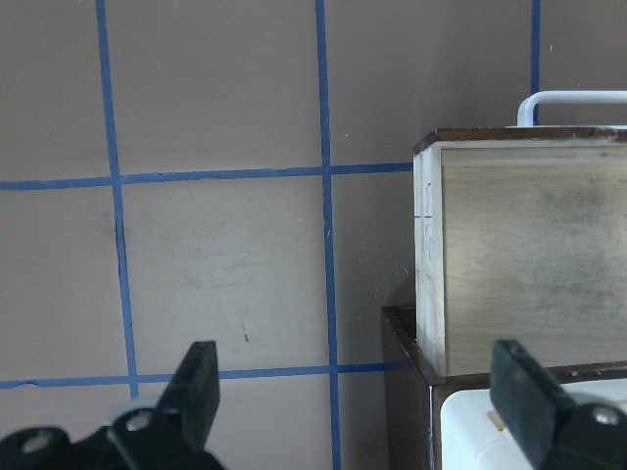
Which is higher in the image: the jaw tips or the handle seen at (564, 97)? the handle seen at (564, 97)
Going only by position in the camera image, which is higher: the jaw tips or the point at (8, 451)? the jaw tips
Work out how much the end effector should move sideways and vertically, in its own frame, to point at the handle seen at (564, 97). 18.2 cm to the right and 10.3 cm up
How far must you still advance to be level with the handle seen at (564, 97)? approx. 24.5 cm
